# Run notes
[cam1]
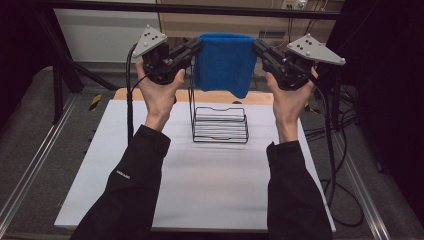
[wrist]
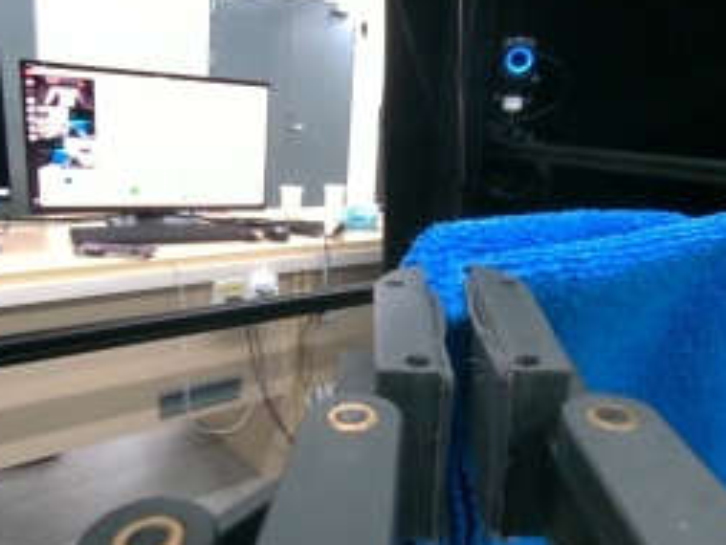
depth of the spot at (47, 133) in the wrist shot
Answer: I'd estimate 5.0 ft.
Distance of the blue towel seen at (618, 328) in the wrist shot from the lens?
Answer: Estimated at 0.5 ft.
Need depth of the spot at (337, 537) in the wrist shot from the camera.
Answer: Somewhere near 0.2 ft.
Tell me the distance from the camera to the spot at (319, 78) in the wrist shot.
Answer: I'd say 16.0 ft.
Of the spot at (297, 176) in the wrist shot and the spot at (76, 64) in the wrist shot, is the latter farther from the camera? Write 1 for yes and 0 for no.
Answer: 0
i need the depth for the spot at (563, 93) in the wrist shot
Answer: Close to 4.3 ft.
